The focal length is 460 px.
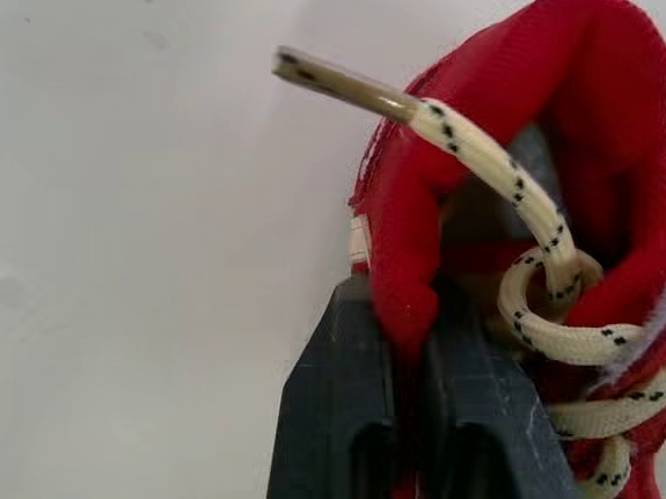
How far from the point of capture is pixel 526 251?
8.2 centimetres

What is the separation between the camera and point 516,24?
0.214 feet

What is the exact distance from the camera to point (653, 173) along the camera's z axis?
7.0 cm

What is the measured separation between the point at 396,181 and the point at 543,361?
3.7 centimetres

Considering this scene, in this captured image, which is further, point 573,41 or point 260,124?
point 260,124

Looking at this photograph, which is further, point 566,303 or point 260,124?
point 260,124

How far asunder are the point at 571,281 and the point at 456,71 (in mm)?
38

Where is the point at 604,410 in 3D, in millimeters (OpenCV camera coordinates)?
(41, 24, 66)

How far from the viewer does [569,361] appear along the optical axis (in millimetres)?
65

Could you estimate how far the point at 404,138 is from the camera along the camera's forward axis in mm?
66

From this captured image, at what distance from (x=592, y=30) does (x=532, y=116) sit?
0.015m

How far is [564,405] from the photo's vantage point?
0.223 ft

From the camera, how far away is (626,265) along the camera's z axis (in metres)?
0.067

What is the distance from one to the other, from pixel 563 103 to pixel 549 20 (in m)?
0.014

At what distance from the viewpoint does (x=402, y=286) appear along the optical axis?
65 millimetres

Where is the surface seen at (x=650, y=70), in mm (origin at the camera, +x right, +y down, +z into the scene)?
(48, -27, 67)

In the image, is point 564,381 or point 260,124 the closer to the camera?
point 564,381

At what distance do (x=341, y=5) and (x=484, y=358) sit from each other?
79 millimetres

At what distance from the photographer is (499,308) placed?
0.070m

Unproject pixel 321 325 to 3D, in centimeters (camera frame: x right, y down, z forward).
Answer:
(-0.2, 1.2, 6.9)
